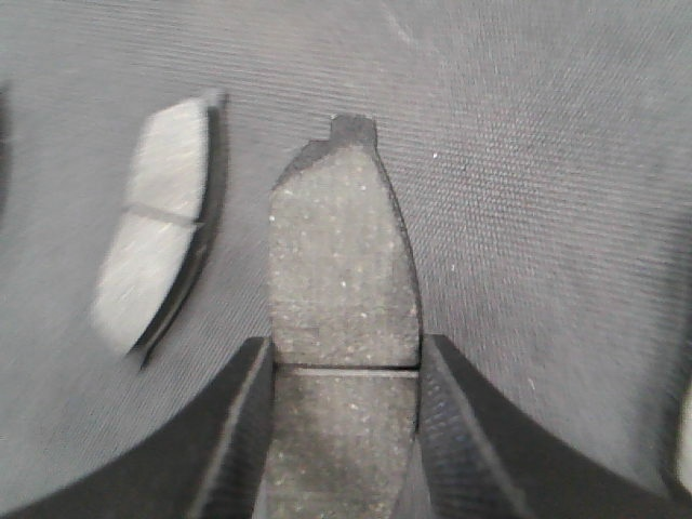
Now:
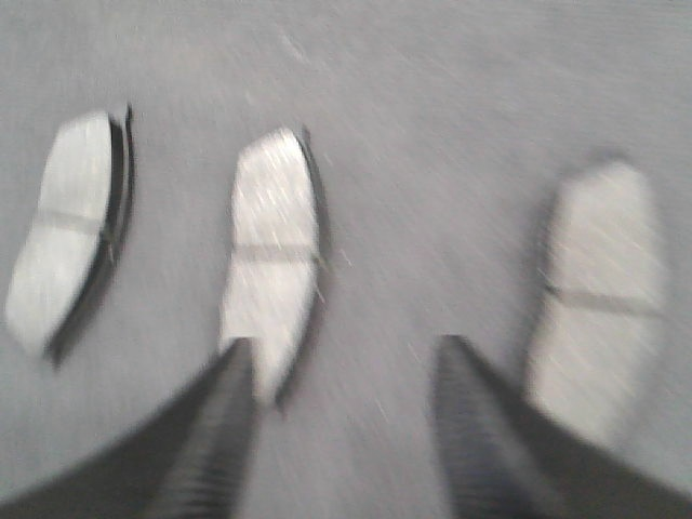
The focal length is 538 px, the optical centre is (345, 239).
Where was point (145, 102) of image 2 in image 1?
[239, 85]
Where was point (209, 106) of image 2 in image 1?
[306, 93]
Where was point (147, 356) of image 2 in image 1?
hidden
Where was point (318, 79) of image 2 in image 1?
[428, 64]
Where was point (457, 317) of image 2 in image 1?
[583, 344]
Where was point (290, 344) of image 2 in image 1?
hidden
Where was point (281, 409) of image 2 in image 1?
hidden
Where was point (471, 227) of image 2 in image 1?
[605, 242]
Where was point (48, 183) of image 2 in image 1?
[137, 170]
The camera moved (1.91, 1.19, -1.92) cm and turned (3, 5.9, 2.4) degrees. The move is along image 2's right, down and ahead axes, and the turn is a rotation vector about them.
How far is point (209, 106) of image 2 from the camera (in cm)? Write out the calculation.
Same point in image 1: (306, 93)
Lens distortion: small
With the camera's turn undone = (306, 93) rotated by (-3, -5.9, -2.4) degrees = (245, 124)
Disparity in x = 245 - 209 = 36 px
Pixels from centre = 245 - 345 = -100 px
Depth = (focal length * move right - pixels from centre * move ahead) / disparity = (538 * 1.91 - (-100) * (-1.92)) / 36 = (1027.58 - 192) / 36 = 835.58 / 36 = 23.2 cm
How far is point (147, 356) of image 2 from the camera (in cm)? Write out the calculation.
Same point in image 1: hidden, so can't triangulate
Depth by eye ~ 22.7 cm
